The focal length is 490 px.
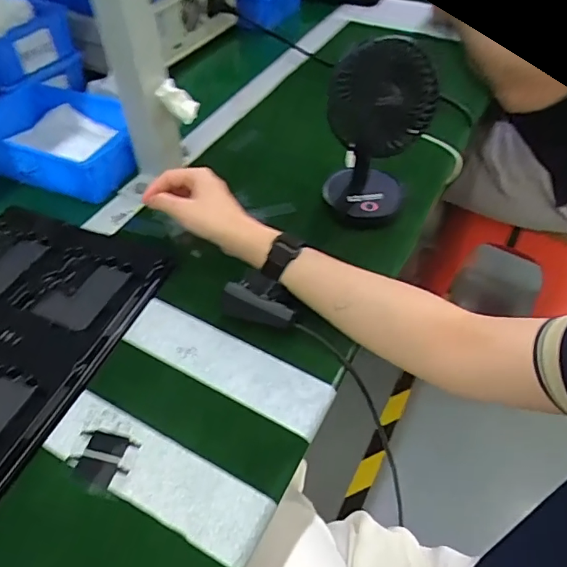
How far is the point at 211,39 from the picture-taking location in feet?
4.361

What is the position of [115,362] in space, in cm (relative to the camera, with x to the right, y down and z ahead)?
(-15.3, 7.2, 44.2)

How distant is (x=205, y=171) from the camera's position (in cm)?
49.3

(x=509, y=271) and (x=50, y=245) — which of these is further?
(x=509, y=271)

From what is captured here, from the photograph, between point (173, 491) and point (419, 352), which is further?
point (419, 352)

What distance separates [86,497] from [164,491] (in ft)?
0.196

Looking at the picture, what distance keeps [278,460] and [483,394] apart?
0.175 metres

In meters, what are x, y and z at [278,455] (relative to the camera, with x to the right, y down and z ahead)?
(-0.004, 0.135, 0.382)

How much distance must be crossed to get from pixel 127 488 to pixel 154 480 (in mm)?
21

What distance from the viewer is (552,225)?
1.186m

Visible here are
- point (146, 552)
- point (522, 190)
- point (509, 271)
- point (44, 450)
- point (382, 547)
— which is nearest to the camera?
point (146, 552)

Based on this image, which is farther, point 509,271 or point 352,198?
point 509,271

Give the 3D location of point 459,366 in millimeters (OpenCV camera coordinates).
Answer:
(147, 69, 403)

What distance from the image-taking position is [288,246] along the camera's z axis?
1.497ft

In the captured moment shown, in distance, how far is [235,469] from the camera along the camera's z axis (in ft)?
1.236

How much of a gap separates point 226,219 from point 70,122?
35.5 centimetres

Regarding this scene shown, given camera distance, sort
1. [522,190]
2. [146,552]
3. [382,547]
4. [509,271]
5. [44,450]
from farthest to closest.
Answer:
[509,271] > [522,190] > [382,547] > [44,450] > [146,552]

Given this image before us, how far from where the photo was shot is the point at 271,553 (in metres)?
0.485

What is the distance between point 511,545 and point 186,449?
257 millimetres

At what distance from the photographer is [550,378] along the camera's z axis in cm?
34.2

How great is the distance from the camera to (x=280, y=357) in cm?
44.6

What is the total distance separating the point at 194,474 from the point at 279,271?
187 mm

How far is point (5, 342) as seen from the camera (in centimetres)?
43.4
